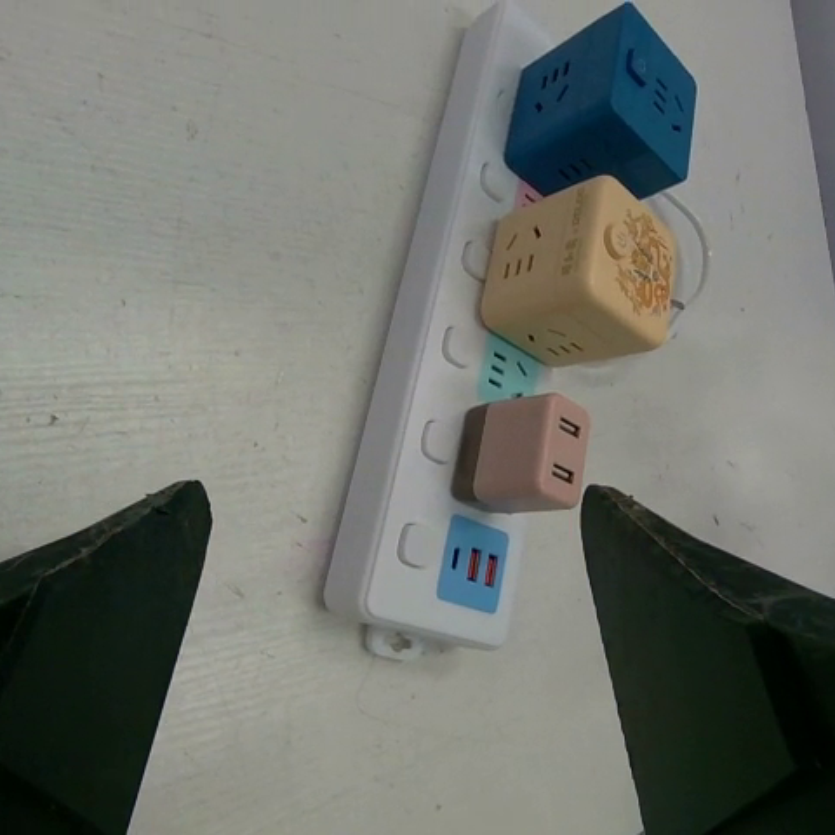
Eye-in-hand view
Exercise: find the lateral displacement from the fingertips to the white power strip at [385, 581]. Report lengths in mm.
6 mm to the left or so.
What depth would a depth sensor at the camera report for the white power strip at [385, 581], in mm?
About 248 mm.
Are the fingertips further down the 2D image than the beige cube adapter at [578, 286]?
Yes.
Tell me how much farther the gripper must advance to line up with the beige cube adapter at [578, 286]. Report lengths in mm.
Close to 117 mm.
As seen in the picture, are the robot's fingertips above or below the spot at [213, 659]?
The robot's fingertips appear above the spot at [213, 659] in the picture.
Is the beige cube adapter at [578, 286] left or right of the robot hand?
right
